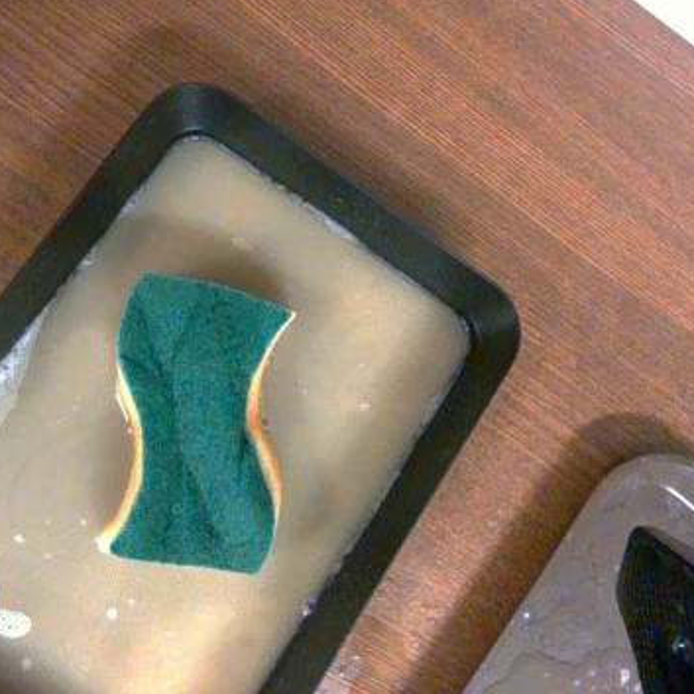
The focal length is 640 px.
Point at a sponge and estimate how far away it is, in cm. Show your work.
Location: (197, 516)
Edges: (184, 564), (214, 284)
Apparent span = sqrt((214 - 184)^2 + (564 - 284)^2) = 282 px
Actual span ≈ 11.3 cm
Distance from the camera = focal length * actual span / apparent span = 640 * 11.3 / 282 = 25.6 cm
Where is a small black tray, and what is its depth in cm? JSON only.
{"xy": [197, 111], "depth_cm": 28.0}
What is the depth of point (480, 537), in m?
0.307
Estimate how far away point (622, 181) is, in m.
0.343
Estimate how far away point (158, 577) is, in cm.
27.6
